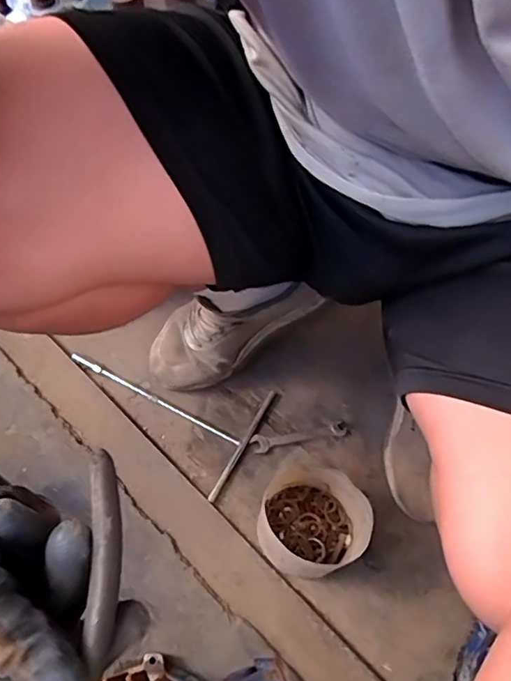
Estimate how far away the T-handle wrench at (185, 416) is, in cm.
76.9
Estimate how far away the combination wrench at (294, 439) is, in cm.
74.8
